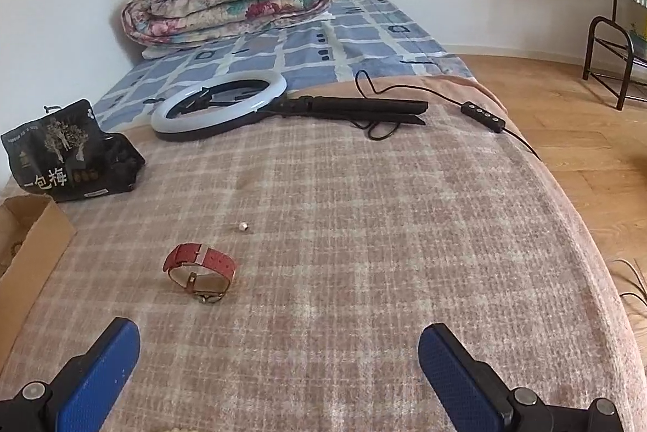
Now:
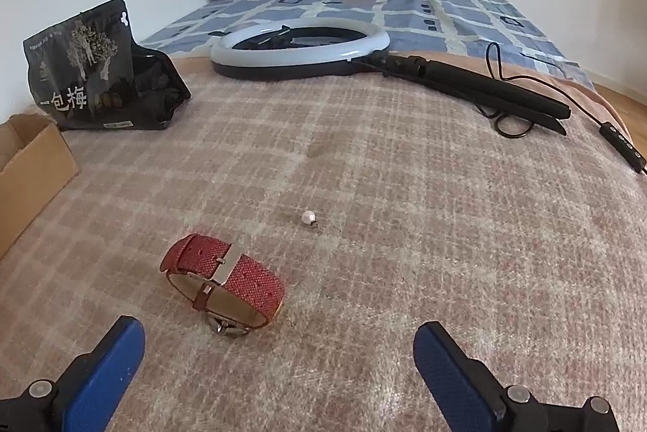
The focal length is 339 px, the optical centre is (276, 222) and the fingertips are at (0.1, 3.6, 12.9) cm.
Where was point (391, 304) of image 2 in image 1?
[299, 261]
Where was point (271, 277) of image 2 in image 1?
[226, 257]
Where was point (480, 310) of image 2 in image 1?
[356, 253]
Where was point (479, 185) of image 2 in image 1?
[353, 179]
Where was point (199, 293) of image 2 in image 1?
[188, 282]
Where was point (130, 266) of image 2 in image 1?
[139, 282]
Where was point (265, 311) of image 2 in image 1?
[227, 275]
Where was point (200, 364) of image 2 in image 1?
[197, 321]
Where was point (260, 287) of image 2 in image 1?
[221, 262]
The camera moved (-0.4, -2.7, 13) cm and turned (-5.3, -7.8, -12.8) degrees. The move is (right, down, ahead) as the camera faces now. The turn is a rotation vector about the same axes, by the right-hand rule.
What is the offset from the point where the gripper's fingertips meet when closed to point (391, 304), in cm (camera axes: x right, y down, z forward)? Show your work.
Same point in image 1: (299, 261)
Lens distortion: too large to triangulate
Estimated depth: about 16.6 cm
Right of the camera: about 6.0 cm
Down from the camera: about 4.2 cm
Offset = (right, down, depth) - fingertips = (6.0, 4.2, 16.6) - (0.1, 3.6, 12.9) = (5.9, 0.6, 3.7) cm
Would closing now pinch that exact spot? no
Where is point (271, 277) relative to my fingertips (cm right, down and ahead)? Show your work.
Same point in image 1: (226, 257)
Lens distortion: small
Corrected for the turn = (226, 257) rotated by (5.3, 7.8, 12.8) degrees = (269, 219)
Disparity in y = 219 - 277 = -58 px
Pixels from centre = 219 - 222 = -3 px
Depth = (focal length * move down - pixels from centre * move ahead) / disparity = (339 * (-2.7) - (-3) * 13) / (-58) = (-915.3 - (-39)) / (-58) = -876.3 / (-58) = 15.1 cm
Right of the camera = (x - centre x) * depth / focal length = (271 - 276) * 15.1 / 339 = -0.2 cm
Down from the camera = (y - centre y) * depth / focal length = (277 - 222) * 15.1 / 339 = 2.4 cm
Offset = (right, down, depth) - fingertips = (-0.2, 2.4, 15.1) - (0.1, 3.6, 12.9) = (-0.3, -1.2, 2.2) cm
Would closing now pinch that exact spot? no
